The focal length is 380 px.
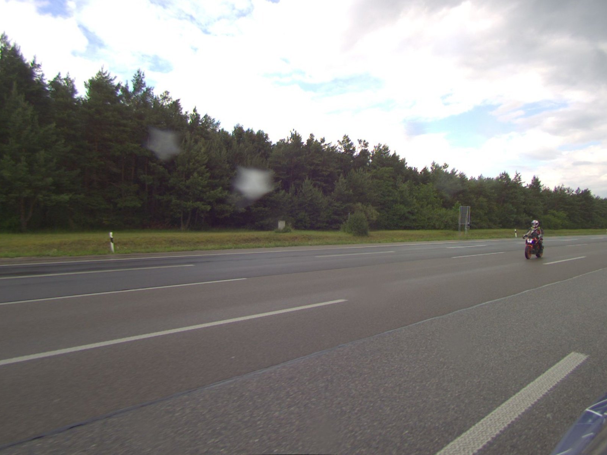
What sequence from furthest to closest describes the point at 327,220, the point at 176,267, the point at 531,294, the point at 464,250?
the point at 327,220 > the point at 464,250 > the point at 176,267 > the point at 531,294

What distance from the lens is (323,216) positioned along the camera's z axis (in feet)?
145

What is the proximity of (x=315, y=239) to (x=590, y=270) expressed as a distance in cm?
2139

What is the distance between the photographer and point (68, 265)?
493 inches

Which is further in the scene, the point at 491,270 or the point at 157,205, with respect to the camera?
the point at 157,205

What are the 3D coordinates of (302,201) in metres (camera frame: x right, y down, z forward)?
(-0.07, -2.97, 45.11)

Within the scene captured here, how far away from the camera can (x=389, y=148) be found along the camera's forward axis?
209ft

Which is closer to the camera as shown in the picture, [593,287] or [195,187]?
[593,287]

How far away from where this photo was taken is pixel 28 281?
9102 mm

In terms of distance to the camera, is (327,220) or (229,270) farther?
(327,220)

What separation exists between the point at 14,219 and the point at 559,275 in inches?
1163

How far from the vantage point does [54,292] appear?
25.8 ft

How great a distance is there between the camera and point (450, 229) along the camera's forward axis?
50698 millimetres

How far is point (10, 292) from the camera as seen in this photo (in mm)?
7695

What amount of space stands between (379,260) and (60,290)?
10.8m

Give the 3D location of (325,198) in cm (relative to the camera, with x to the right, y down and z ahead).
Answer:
(263, -329, 4457)

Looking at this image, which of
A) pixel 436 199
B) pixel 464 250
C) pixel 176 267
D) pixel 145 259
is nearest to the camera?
pixel 176 267

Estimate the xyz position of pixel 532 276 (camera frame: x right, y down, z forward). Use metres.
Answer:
(6.52, 1.34, 10.88)

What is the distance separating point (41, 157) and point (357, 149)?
169ft

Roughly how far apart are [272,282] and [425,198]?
175 ft

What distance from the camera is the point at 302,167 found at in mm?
49469

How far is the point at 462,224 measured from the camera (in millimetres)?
55028

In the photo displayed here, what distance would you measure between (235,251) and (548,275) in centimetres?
1330
